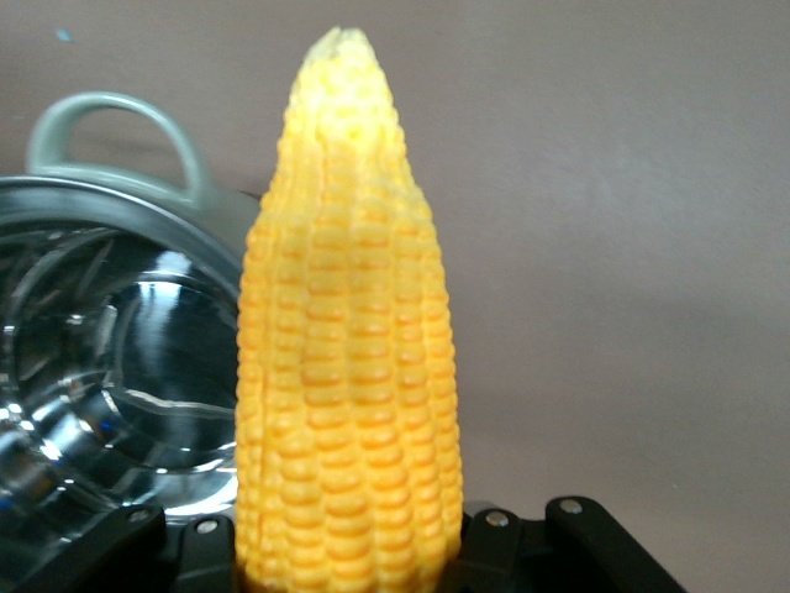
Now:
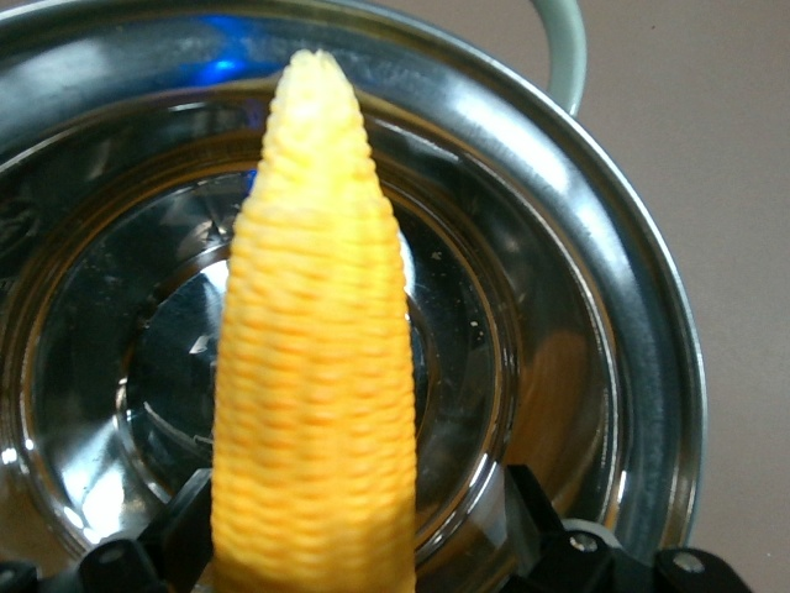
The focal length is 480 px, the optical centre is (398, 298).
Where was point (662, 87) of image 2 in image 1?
[455, 79]
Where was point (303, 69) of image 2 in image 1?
moved
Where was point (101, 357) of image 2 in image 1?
[52, 362]
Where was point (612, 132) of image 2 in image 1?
[415, 130]
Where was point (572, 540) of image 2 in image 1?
on the gripper
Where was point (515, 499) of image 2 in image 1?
on the gripper
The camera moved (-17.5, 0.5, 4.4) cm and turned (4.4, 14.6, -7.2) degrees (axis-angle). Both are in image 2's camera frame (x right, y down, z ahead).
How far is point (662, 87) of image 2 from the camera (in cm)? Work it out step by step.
Same point in image 1: (455, 79)
Lens distortion: small
With the camera's turn undone = (455, 79) rotated by (-4.4, -14.6, 7.2) degrees = (356, 124)
Parallax in x = 356 − 662 = -306 px
Pixels from centre = 356 − 398 = -42 px
Depth = (focal length × move right − pixels from centre × move ahead) ÷ parallax = (480 × (-17.5) − (-42) × 4.4) ÷ (-306) = (-8400 − (-184.8)) ÷ (-306) = -8215.2 ÷ (-306) = 26.8 cm
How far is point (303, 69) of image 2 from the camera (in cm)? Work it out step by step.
Same point in image 1: it moved, so can't triangulate
Depth by eye ≈ 10.6 cm
